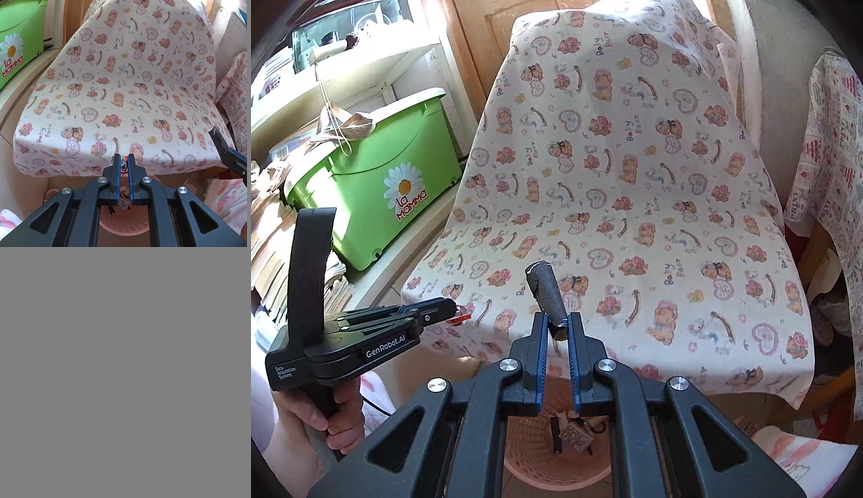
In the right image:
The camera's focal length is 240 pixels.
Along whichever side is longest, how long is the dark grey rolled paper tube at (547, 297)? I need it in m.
0.047 meters

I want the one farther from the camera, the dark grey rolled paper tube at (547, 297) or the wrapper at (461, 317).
The wrapper

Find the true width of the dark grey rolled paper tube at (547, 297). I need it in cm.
1.5 centimeters

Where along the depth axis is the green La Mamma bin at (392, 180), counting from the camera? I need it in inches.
15.3 inches

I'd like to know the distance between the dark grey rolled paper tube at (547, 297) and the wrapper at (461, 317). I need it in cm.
12.9 centimeters

